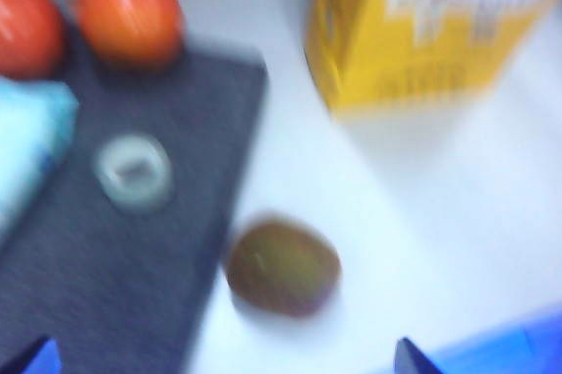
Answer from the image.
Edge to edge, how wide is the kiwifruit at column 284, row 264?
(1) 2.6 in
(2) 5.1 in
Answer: 1
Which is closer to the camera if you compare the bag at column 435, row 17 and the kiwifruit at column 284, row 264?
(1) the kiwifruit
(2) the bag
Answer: 1
